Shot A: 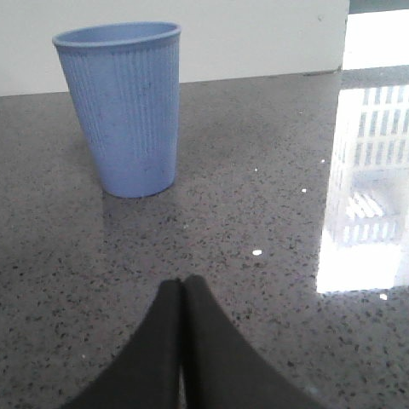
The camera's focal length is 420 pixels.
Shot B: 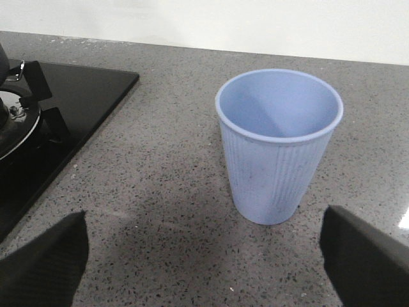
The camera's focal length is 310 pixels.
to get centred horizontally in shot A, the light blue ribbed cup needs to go right.
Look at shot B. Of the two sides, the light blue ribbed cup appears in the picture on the right.
